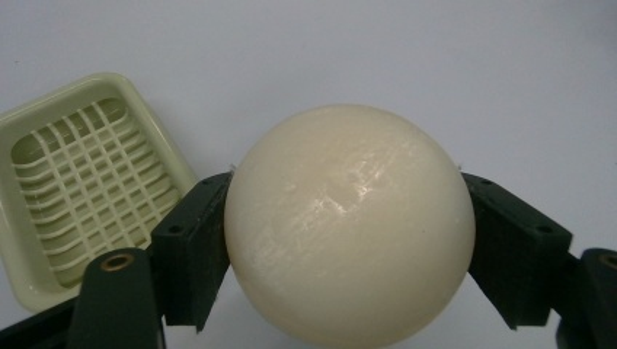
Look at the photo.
Question: Which of pixel (x=150, y=102) and pixel (x=453, y=323) is at the front, depth-wise? Tell me briefly.
Answer: Pixel (x=453, y=323) is in front.

Question: Please compare pixel (x=351, y=293) and pixel (x=220, y=48) and say which is nearer to the camera. Tell me briefly.
Answer: Pixel (x=351, y=293) sits closer.

Question: In this photo, does pixel (x=283, y=160) lie less than 15 cm from the point the shot was taken from?
Answer: yes

Question: Quick one: pixel (x=434, y=288) nearer the lens than pixel (x=245, y=313)?
Answer: yes

Question: need distance pixel (x=351, y=293) to pixel (x=453, y=323)
Answer in centimeters. Tell me briefly.
Answer: Roughly 12 cm in a straight line.

